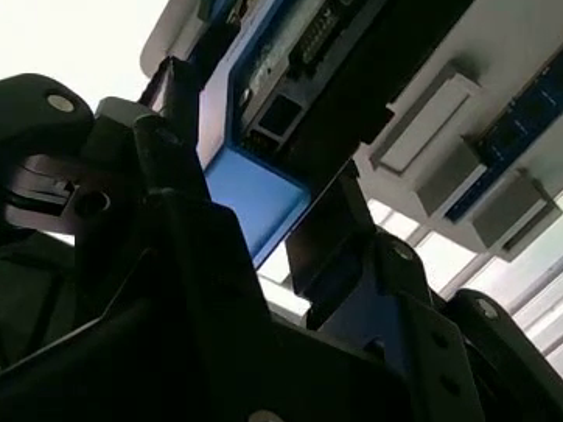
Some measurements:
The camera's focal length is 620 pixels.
### What depth would a depth sensor at the camera report for the point at <535, 324>?
38.3 centimeters

### What depth would a depth sensor at the camera report for the point at <531, 206>?
29.7 centimeters

### What depth would a depth sensor at the camera report for the point at <279, 383>?
7.1 centimeters

